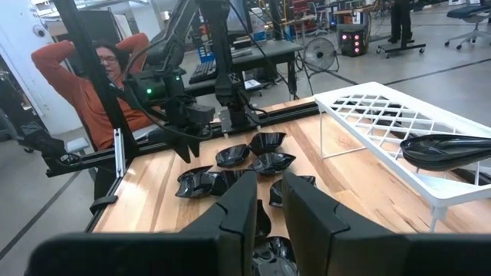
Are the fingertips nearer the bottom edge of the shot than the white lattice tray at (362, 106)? yes
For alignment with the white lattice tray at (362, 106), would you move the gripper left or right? right
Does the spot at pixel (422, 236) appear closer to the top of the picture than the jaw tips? no
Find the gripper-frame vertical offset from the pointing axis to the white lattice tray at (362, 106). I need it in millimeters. down 40
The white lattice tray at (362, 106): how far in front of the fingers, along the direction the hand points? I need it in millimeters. 318
